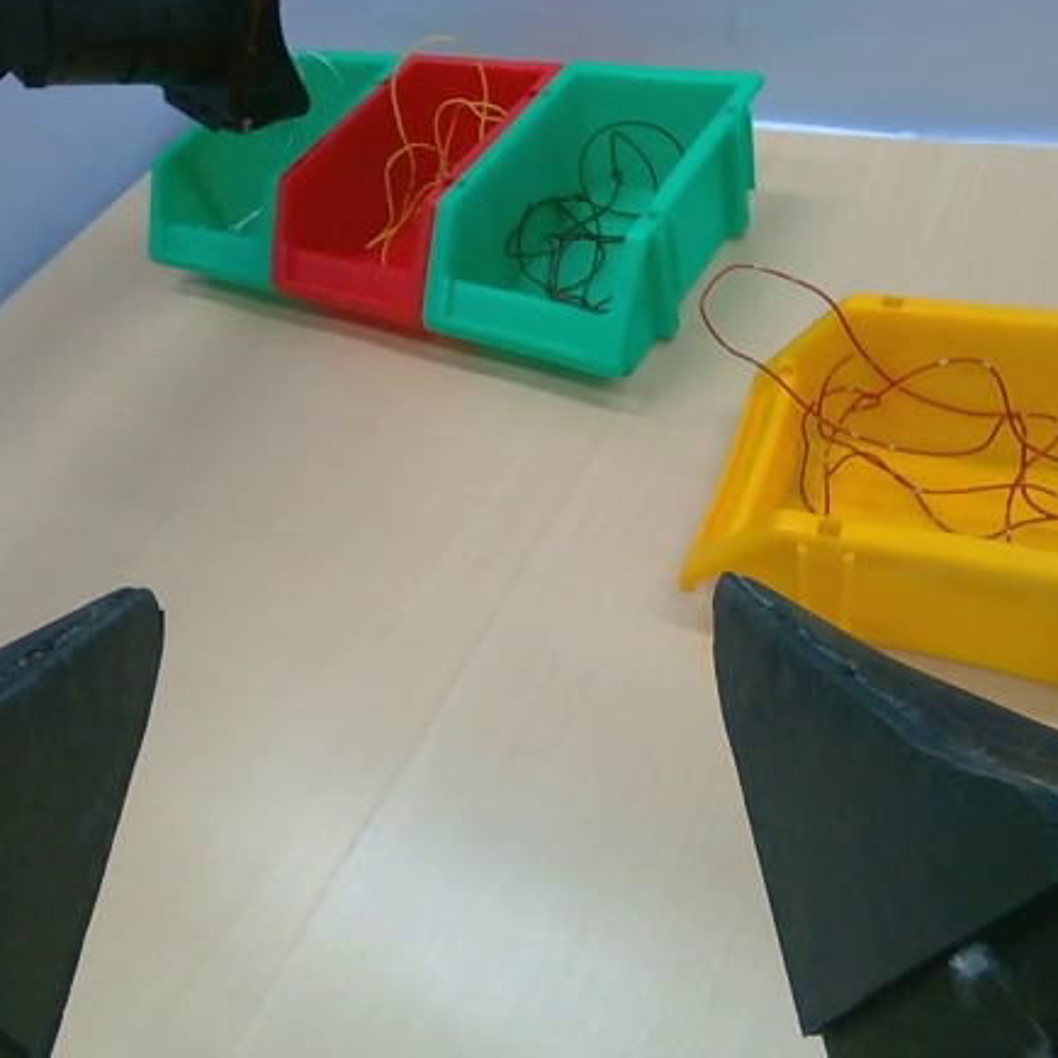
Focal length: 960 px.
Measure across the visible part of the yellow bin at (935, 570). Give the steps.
Physical size ≈ 13.1 cm
Opposite edges: (955, 660), (982, 306)
Size in the image = √((982 − 955)² + (660 − 306)²) = 355 px
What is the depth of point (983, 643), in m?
0.329
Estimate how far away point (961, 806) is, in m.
0.075
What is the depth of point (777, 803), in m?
0.120
